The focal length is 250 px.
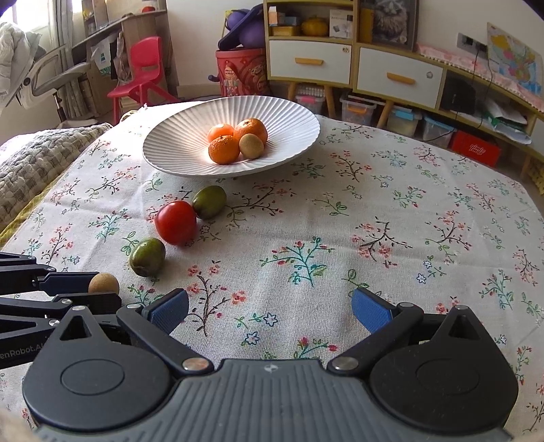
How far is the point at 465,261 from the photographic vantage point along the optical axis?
186mm

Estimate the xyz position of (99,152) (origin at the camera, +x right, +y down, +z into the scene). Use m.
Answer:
(-0.279, -0.129, 0.329)

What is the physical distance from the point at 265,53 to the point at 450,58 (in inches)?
33.89

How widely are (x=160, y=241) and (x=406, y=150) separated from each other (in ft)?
1.123

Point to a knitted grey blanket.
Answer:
[37,163]

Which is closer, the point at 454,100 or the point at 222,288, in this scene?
the point at 222,288

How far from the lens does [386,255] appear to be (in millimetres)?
196

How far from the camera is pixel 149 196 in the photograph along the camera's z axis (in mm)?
254

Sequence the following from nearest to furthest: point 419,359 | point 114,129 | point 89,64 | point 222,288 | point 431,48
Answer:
point 419,359 → point 222,288 → point 114,129 → point 431,48 → point 89,64

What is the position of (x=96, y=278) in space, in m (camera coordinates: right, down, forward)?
(-0.127, 0.034, 0.152)

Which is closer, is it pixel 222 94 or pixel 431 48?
pixel 431 48

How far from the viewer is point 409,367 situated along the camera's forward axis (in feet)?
0.162

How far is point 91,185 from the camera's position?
278 mm

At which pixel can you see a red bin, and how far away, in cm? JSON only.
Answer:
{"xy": [243, 73], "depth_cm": 103.5}

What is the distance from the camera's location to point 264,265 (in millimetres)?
193

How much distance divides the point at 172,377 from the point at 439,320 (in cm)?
8.9

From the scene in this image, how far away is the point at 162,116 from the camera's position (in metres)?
0.392

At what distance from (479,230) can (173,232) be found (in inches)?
12.37

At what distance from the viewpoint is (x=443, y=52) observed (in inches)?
27.09
